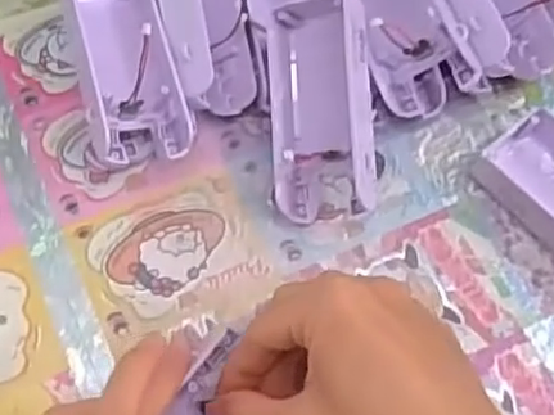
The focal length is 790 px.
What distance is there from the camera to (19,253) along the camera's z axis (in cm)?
37.9

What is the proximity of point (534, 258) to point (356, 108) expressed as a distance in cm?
11.8

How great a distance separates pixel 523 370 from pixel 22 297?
0.24 metres

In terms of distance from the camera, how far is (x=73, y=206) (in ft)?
1.29

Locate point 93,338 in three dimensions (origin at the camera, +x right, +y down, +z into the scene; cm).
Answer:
(-8.8, 6.2, 37.2)

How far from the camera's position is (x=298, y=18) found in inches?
16.38

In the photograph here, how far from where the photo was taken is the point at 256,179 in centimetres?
41.3

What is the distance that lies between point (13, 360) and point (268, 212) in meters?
0.14

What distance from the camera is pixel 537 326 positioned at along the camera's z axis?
40.7 cm

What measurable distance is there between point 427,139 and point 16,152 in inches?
8.53

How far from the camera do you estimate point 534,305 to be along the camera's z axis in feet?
1.35

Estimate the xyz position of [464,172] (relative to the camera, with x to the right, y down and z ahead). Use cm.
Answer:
(9.3, -1.9, 43.0)

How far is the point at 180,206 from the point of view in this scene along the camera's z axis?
1.318 feet

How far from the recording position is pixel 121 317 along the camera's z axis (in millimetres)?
379

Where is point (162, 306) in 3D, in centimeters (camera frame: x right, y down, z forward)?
(-5.7, 4.7, 38.4)

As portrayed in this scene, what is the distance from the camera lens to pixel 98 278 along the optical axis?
1.256ft
